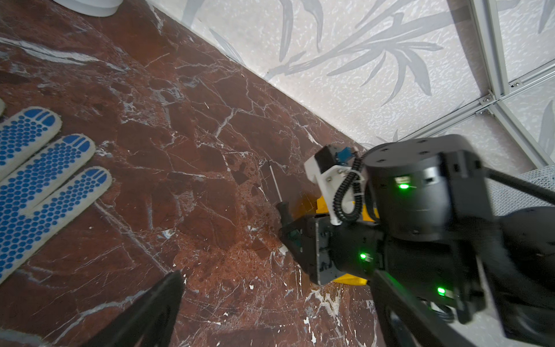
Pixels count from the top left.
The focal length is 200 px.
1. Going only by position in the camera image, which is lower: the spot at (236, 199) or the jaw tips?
the jaw tips
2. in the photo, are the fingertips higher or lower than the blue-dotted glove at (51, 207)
lower
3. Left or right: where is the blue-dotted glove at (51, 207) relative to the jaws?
left
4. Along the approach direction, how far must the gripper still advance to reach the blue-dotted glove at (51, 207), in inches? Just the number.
3.0
